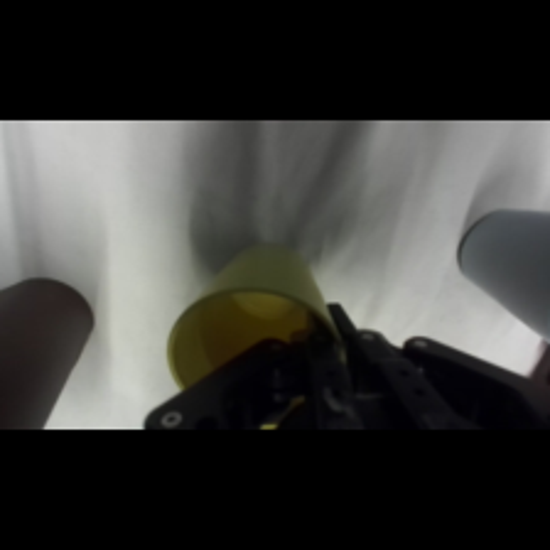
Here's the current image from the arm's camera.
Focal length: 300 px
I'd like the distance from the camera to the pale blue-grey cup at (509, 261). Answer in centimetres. Roughly 17.3 centimetres
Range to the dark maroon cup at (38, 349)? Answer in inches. Roughly 6.1 inches
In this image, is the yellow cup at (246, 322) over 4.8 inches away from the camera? Yes
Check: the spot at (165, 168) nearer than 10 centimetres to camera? No
